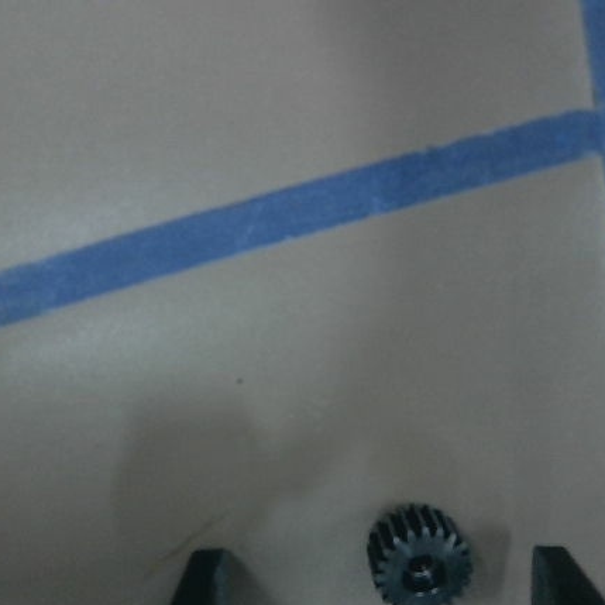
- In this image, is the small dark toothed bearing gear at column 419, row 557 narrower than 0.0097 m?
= no
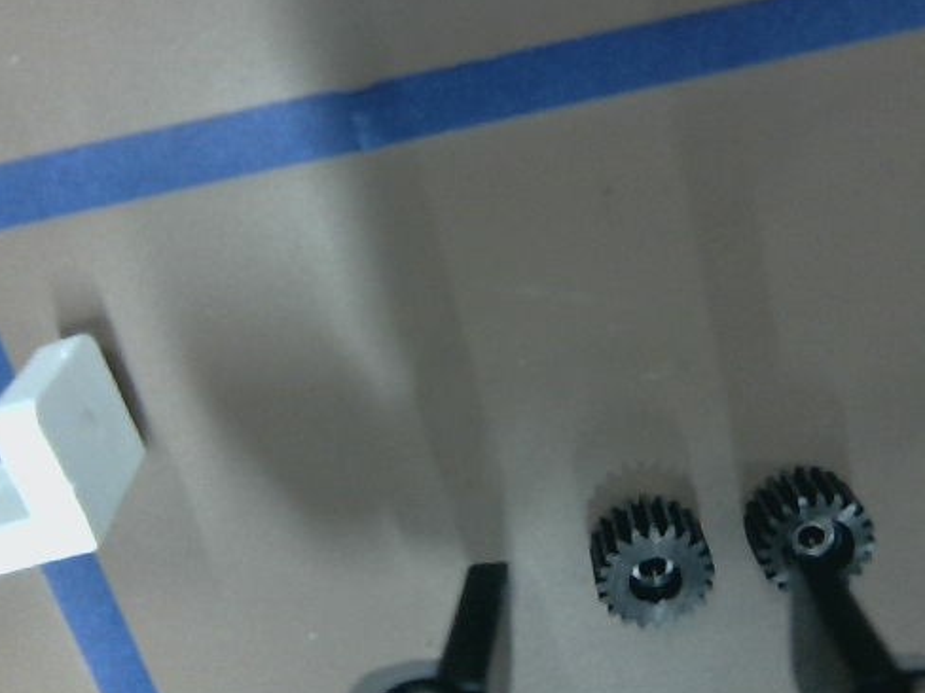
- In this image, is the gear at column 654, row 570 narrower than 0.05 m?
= yes
